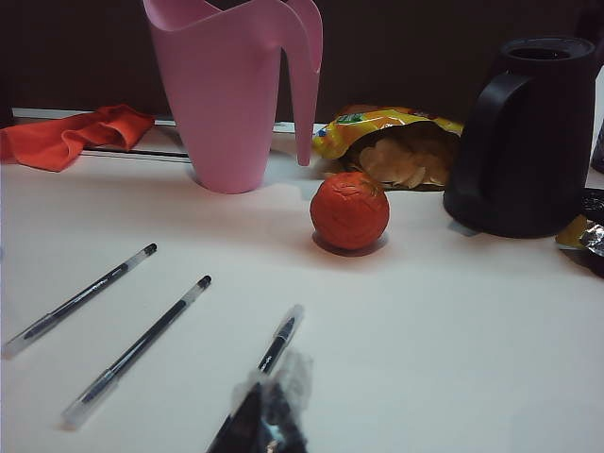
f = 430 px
Robot, how far up or down in your own frame do you need to shift to line up with the pink watering can at (219,57)?
Up: 0.003 m
Lining up with the pen at (78,411) — what's the left/right and up/down move for the gripper?
[A] left: 0.132 m / up: 0.152 m [B] right: 0.132 m / down: 0.152 m [C] right: 0.132 m / up: 0.152 m [D] left: 0.132 m / down: 0.152 m
[D] left: 0.132 m / down: 0.152 m
How far to the side of the end effector does the pink watering can at (219,57) lie?
[A] right: 0.084 m [B] left: 0.084 m
[B] left: 0.084 m
Compute the depth of the pen at (78,411) in camera coordinates.
[A] 0.454 m [B] 0.784 m [C] 0.263 m [D] 0.152 m
[C] 0.263 m
